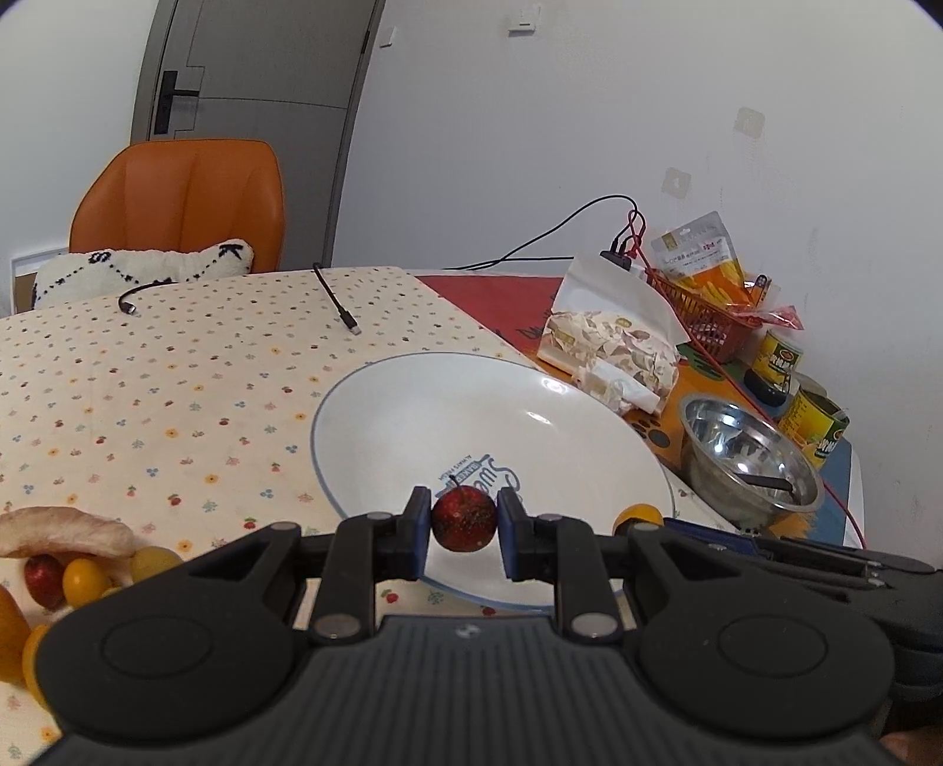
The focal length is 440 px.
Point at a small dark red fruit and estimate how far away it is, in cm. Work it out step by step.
Pixel: (463, 514)
Endpoints: (453, 551), (474, 488)
Size in the image = sqrt((474 - 453)^2 + (551 - 488)^2) = 66 px
Actual size ≈ 2.2 cm
Depth = focal length * actual size / size in the image = 440 * 2.2 / 66 = 14.7 cm
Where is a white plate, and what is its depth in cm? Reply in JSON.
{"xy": [407, 421], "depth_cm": 28.0}
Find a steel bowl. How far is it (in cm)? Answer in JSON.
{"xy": [728, 445], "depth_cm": 33.6}
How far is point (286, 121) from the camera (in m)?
1.33
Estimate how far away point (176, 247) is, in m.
0.72
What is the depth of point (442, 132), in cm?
115.3
